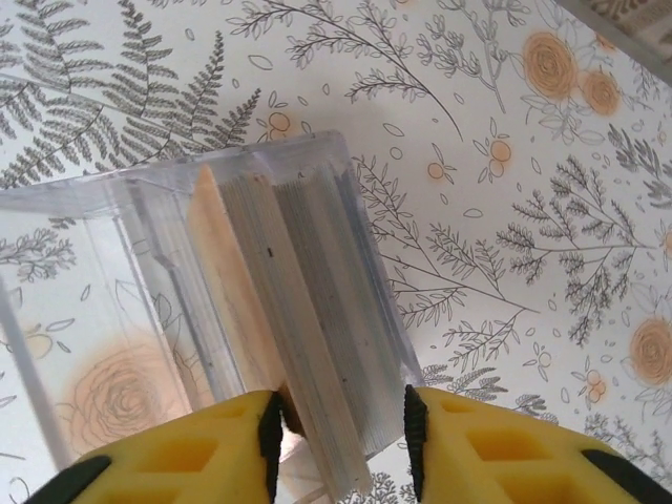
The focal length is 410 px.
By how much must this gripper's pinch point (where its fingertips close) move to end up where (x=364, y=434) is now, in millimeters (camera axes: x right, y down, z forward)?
(6, 12, 14)

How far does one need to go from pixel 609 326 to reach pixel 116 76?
0.278 meters

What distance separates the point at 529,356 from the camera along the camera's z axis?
214mm

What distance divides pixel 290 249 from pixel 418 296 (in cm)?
11.3

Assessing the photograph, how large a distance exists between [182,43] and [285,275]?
0.126 meters

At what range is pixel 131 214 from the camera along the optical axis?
0.155 meters

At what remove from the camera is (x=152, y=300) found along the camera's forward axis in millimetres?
155

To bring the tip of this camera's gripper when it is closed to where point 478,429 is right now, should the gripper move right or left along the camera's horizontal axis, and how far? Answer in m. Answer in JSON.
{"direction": "right", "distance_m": 0.023}

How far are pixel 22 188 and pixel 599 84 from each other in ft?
0.981

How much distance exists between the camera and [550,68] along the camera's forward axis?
233 millimetres

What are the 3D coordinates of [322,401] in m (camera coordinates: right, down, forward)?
(-0.004, 0.034, 0.094)

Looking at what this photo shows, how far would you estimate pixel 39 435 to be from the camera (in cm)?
14.0

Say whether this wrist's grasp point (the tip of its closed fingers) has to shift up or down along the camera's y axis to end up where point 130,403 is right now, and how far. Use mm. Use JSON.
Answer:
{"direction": "down", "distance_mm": 21}

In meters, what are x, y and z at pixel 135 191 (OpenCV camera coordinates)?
(-0.078, -0.023, 0.156)

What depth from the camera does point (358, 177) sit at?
0.615 feet

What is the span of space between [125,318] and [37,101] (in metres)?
0.085

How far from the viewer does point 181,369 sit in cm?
15.7

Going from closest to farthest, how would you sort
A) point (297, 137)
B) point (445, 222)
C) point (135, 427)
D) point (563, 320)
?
1. point (135, 427)
2. point (297, 137)
3. point (445, 222)
4. point (563, 320)

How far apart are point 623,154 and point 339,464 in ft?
0.841

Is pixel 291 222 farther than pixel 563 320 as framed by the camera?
No

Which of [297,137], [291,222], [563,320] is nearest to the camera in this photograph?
[291,222]

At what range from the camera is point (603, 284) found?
0.771 ft

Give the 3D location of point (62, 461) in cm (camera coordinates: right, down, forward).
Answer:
(-9.7, 7.3, 14.2)

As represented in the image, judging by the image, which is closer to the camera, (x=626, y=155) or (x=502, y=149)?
(x=502, y=149)

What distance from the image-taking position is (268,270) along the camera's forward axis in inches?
3.57

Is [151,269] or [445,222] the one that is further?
[445,222]

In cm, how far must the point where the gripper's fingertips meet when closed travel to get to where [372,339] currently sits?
2.4
